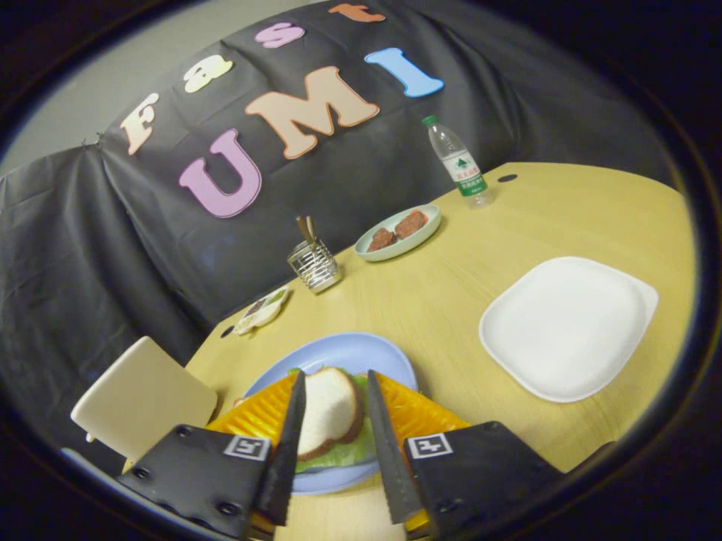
Guess how far point (453,374) is from the lens. In centimetres, please.
Approx. 18.9 cm
Point (198,393) is how far from the camera? In centimetres, please.
Approx. 26.4 cm
Estimate, in the real 3D scene, the distance from point (400,332) to point (216,246). In centimetres, please.
Approx. 85.8 cm
Say how far point (339,175) is from point (198,393). In centimetres, please.
Approx. 77.8 cm
How far does point (325,181) sit from point (453,374)? In centimetres, please.
Approx. 75.9 cm
